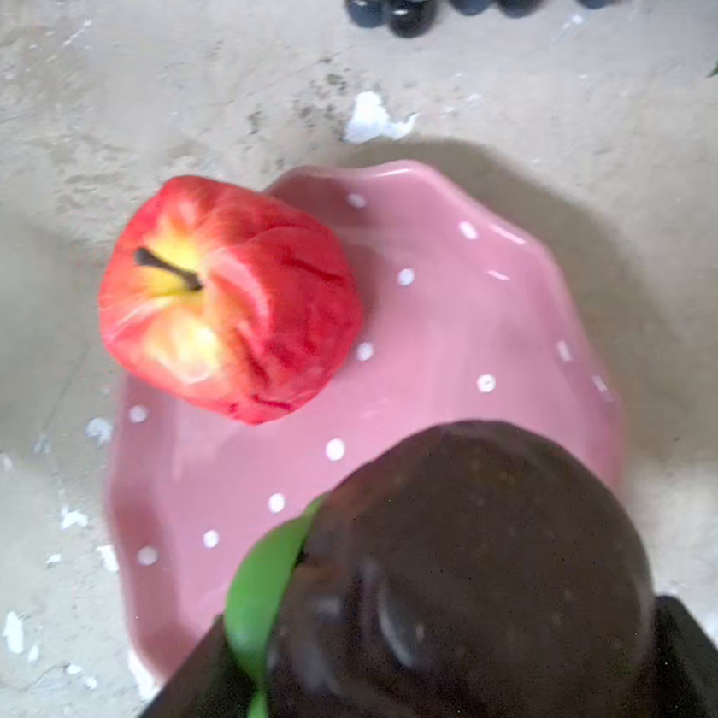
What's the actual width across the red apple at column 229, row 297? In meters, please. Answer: 0.074 m.
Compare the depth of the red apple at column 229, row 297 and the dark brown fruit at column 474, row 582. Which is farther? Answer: The red apple.
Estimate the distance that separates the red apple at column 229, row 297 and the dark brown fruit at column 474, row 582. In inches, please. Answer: 4.2 in.
